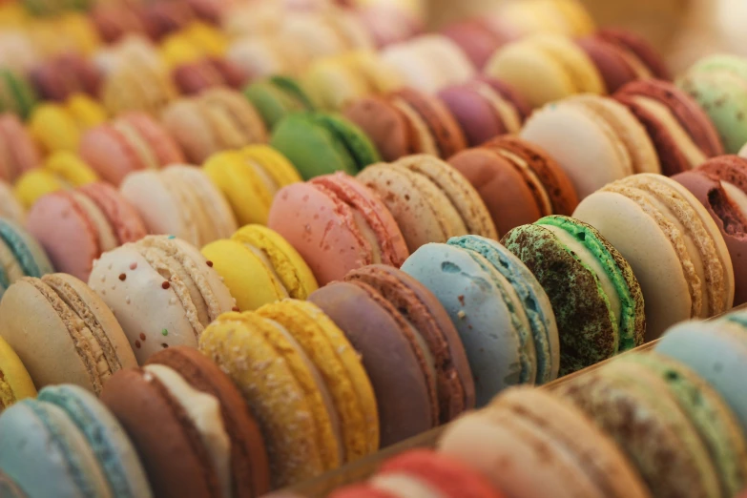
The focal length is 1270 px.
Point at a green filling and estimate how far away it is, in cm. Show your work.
Pixel: (611, 272)
Endpoints: (566, 217), (636, 344)
Size in pixels = √((636 − 566)² + (344 − 217)²) = 145 px
Physical size ≈ 3.9 cm
Distance = focal length × physical size / size in pixels = 1270 × 3.9 / 145 = 34.2 cm
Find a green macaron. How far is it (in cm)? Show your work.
Pixel: (583, 288)
Endpoints: (541, 219), (619, 351)
Size in pixels = √((619 − 541)² + (351 − 219)²) = 153 px
Physical size ≈ 4.1 cm
Distance = focal length × physical size / size in pixels = 1270 × 4.1 / 153 = 34.0 cm
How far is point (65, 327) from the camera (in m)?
0.335
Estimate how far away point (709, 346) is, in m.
0.286
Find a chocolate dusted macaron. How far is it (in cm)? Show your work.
Pixel: (403, 348)
Endpoints: (355, 270), (445, 421)
Size in pixels = √((445 − 355)² + (421 − 270)²) = 176 px
Physical size ≈ 4.3 cm
Distance = focal length × physical size / size in pixels = 1270 × 4.3 / 176 = 31.0 cm
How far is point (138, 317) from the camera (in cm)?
35.0
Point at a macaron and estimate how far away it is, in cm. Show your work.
Pixel: (297, 385)
Endpoints: (247, 313), (350, 460)
Size in pixels = √((350 − 247)² + (460 − 313)²) = 179 px
Physical size ≈ 4.3 cm
Distance = focal length × physical size / size in pixels = 1270 × 4.3 / 179 = 30.5 cm
